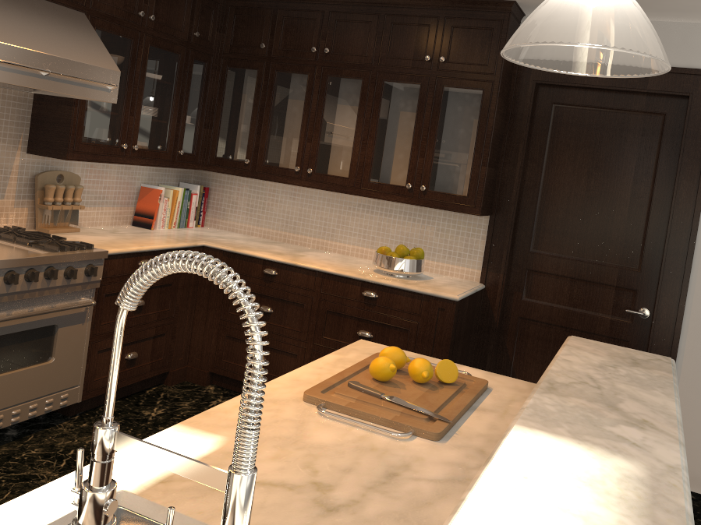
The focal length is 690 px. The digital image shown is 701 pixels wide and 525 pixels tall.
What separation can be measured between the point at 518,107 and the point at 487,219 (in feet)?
2.34

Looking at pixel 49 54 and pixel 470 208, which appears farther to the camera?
pixel 470 208

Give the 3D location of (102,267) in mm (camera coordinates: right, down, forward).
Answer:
(-1279, 23, 3591)

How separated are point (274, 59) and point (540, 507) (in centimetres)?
390

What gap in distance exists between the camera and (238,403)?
178 cm

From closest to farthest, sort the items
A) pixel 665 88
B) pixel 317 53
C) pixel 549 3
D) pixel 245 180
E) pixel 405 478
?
pixel 549 3 < pixel 405 478 < pixel 665 88 < pixel 317 53 < pixel 245 180

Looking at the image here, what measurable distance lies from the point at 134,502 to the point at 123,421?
268cm

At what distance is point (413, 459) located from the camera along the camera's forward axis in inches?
63.2

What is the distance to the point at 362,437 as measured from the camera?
1.69 m

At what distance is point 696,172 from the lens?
378cm

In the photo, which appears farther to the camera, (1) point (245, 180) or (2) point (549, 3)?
(1) point (245, 180)

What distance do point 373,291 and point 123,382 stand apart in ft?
4.94

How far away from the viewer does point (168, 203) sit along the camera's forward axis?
468cm

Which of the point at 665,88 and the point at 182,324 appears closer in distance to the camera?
the point at 665,88

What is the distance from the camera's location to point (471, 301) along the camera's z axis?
4.13 metres

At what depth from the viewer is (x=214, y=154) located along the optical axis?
4716 millimetres

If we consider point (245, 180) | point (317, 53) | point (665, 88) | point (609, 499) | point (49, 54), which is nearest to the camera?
point (609, 499)

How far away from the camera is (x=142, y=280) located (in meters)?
0.75

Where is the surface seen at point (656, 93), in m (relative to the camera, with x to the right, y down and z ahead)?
(1.75, -0.96, 3.83)

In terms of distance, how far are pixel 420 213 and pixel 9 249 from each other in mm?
2389

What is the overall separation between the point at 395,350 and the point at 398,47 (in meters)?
2.54

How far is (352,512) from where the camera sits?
133 cm

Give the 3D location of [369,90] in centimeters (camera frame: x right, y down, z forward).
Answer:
(12, -107, 422)
